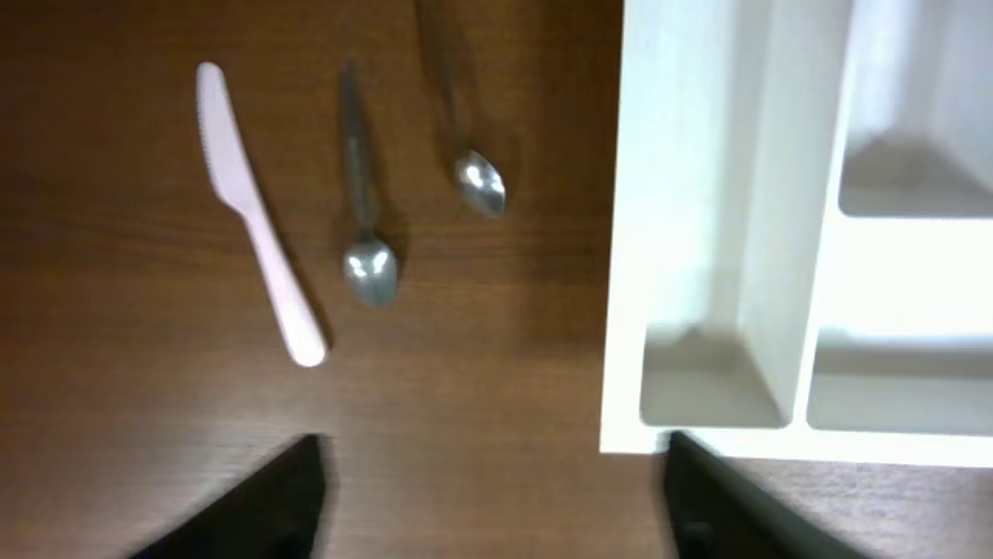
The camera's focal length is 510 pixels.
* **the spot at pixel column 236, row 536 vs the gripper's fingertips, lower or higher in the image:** lower
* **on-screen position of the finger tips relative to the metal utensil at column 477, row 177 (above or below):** below
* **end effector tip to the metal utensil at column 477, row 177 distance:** 195mm
